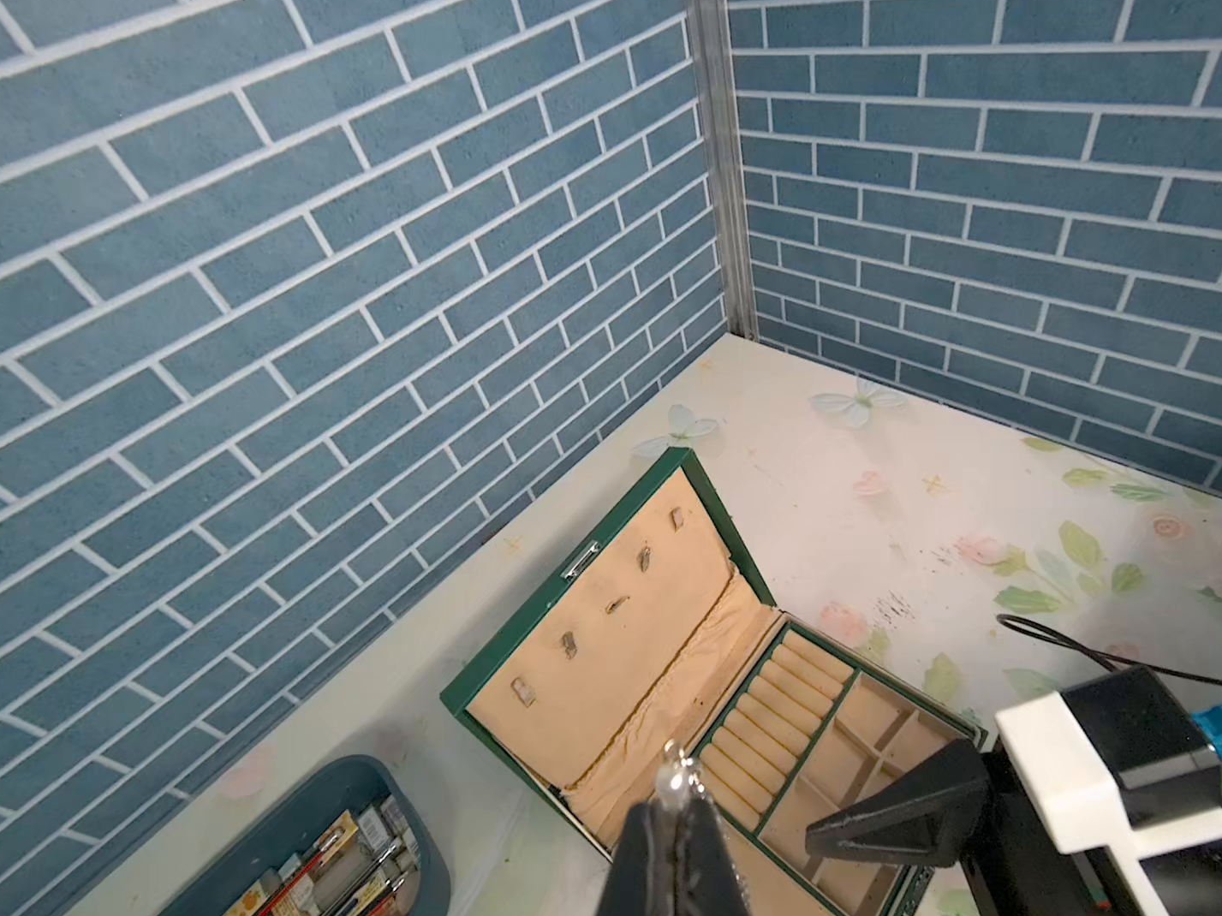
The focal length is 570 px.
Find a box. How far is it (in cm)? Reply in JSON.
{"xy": [651, 651], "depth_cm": 43.9}
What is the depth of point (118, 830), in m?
0.530
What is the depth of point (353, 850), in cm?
47.9
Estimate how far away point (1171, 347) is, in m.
0.543
